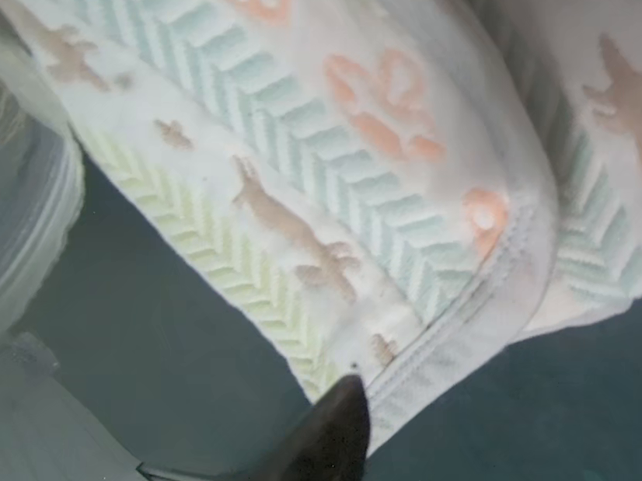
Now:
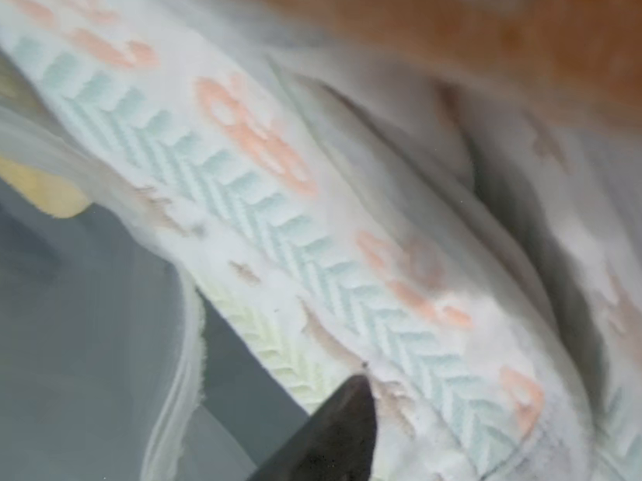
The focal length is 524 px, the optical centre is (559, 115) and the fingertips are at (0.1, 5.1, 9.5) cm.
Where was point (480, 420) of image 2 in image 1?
[431, 266]
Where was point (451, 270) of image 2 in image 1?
[432, 84]
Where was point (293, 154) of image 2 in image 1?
out of view
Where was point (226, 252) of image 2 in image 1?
[153, 108]
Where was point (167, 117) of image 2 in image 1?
out of view
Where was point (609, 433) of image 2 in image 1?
[581, 229]
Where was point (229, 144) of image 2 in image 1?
out of view
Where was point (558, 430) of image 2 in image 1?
[521, 241]
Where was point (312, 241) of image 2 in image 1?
[266, 85]
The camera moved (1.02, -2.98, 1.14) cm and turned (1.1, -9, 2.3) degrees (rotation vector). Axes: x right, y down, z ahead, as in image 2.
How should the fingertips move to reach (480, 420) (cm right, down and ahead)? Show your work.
Same point in image 1: (431, 266)
Lens distortion: small
Without the rotation = (431, 266) rotated by (-1.1, 9, -2.3) degrees = (521, 276)
Disparity in y = 276 - 420 = -144 px
Pixels from centre = 276 - 115 = 161 px
Depth = (focal length * move down - pixels from centre * move ahead) / disparity = (524 * (-2.98) - 161 * 1.14) / (-144) = (-1561.52 - 183.54) / (-144) = -1745.06 / (-144) = 12.1 cm
Right of the camera ~ -1.8 cm
Down from the camera ~ 6.6 cm
Offset = (right, down, depth) - fingertips = (-1.8, 6.6, 12.1) - (0.1, 5.1, 9.5) = (-1.9, 1.5, 2.6) cm
Between the fingers? no
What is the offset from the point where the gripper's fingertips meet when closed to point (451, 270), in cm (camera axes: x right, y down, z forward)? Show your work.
Same point in image 1: (432, 84)
Lens distortion: small
Without the rotation = (432, 84) rotated by (-1.1, 9, -2.3) degrees = (516, 98)
Disparity in y = 98 - 270 = -172 px
Pixels from centre = 98 - 115 = -17 px
Depth = (focal length * move down - pixels from centre * move ahead) / disparity = (524 * (-2.98) - (-17) * 1.14) / (-172) = (-1561.52 - (-19.38)) / (-172) = -1542.14 / (-172) = 9.0 cm
Right of the camera ~ -1.8 cm
Down from the camera ~ 2.5 cm
Offset = (right, down, depth) - fingertips = (-1.8, 2.5, 9.0) - (0.1, 5.1, 9.5) = (-1.9, -2.6, -0.5) cm
Between the fingers? no
